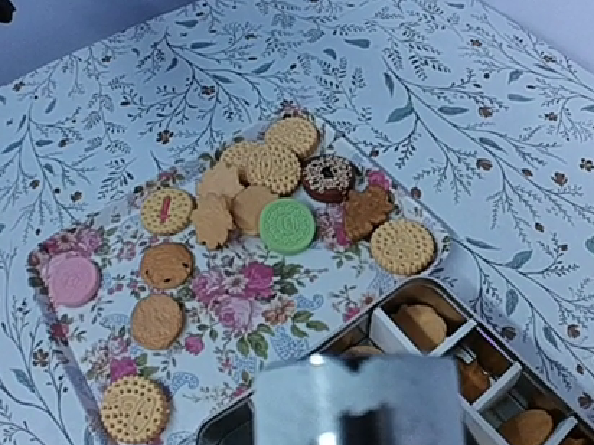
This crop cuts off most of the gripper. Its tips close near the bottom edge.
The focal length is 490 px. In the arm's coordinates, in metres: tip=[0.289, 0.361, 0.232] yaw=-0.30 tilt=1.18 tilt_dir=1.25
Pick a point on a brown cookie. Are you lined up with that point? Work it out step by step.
Brown cookie: at (166, 265)
Where the gripper would land if it went straight down: (365, 423)
Offset right in the picture ≈ -0.140 m
Offset up in the picture ≈ 0.162 m
Picture right, in the arm's axes = (cos(yaw), sin(yaw)) = (cos(-0.30), sin(-0.30)) = (0.955, -0.296)
Picture up, in the arm's axes = (-sin(yaw), cos(yaw)) = (0.296, 0.955)
Move = offset right · picture right + offset up · picture up = -0.140 · (0.955, -0.296) + 0.162 · (0.296, 0.955) = (-0.086, 0.196) m
Target = tip + move = (0.289, 0.361) + (-0.086, 0.196) = (0.203, 0.557) m
Distance to move = √((-0.086)² + 0.196²) = 0.214 m
Lined up (within 0.02 m)? 0.214 ≥ 0.02, so no
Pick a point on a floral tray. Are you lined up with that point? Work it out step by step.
Floral tray: at (260, 306)
Where the gripper would land if it went straight down: (365, 423)
Offset right in the picture ≈ -0.065 m
Offset up in the picture ≈ 0.135 m
Picture right, in the arm's axes = (cos(yaw), sin(yaw)) = (cos(-0.30), sin(-0.30)) = (0.955, -0.296)
Picture up, in the arm's axes = (-sin(yaw), cos(yaw)) = (0.296, 0.955)
Move = offset right · picture right + offset up · picture up = -0.065 · (0.955, -0.296) + 0.135 · (0.296, 0.955) = (-0.022, 0.148) m
Target = tip + move = (0.289, 0.361) + (-0.022, 0.148) = (0.267, 0.509) m
Distance to move = √((-0.022)² + 0.148²) = 0.150 m
Lined up (within 0.02 m)? 0.150 ≥ 0.02, so no
